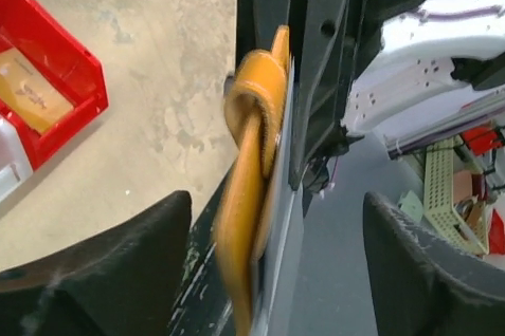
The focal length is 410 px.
The left/right gap between the gripper fingers and the gold card at (6, 74) measures 32 centimetres left.
The forward distance from the fingertips along the tool axis to the gold card at (6, 74) is 27 centimetres.
